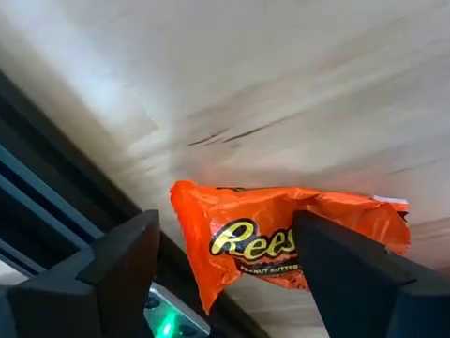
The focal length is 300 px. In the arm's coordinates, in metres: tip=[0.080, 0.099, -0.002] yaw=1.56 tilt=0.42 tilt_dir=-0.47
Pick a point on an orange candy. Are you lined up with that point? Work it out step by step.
Orange candy: at (277, 246)
Spot straight below the gripper: (231, 224)
Gap right in the image: about 0.017 m
Gap up in the image: about -0.003 m
Image right, in the arm's axes = (cos(yaw), sin(yaw)) = (cos(1.56), sin(1.56)) = (0.011, 1.000)
Image up, in the arm's axes = (-sin(yaw), cos(yaw)) = (-1.000, 0.011)
Move = gap right * image right + gap up * image up = 0.017 * (0.011, 1.000) + (-0.003) * (-1.000, 0.011) = (0.003, 0.017) m
Goal = tip + move = (0.080, 0.099) + (0.003, 0.017) = (0.083, 0.116) m
Distance to move = sqrt(0.003^2 + 0.017^2) = 0.017 m
Lined up (within 0.02 m)? 0.017 < 0.02, so yes
